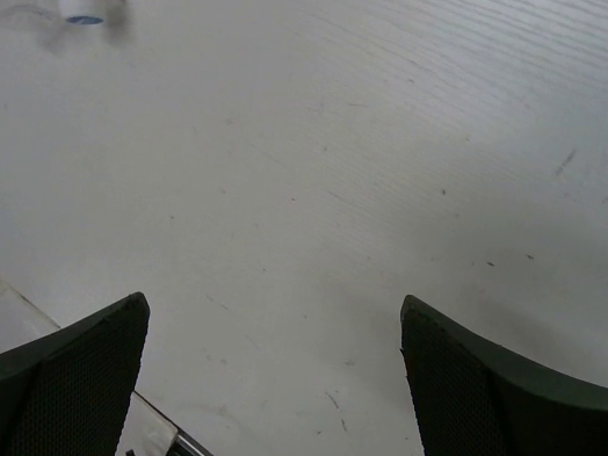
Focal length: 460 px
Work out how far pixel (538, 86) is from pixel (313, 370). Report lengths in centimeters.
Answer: 24.5 centimeters
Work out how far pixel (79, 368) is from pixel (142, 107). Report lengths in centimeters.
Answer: 31.1 centimeters
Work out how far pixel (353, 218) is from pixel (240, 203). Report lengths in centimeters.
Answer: 9.1 centimeters
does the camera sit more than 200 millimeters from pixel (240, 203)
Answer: yes
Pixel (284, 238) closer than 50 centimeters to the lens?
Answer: yes
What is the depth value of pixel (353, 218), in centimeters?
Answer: 31.0 centimeters
